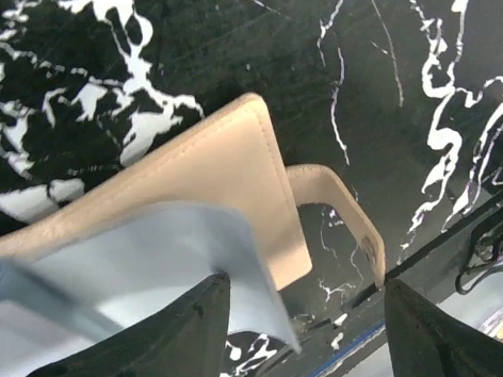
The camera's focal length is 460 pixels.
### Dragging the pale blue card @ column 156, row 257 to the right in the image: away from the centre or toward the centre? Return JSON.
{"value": "toward the centre"}

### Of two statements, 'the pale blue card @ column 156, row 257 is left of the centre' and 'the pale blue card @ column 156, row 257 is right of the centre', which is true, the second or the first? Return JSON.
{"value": "the first"}

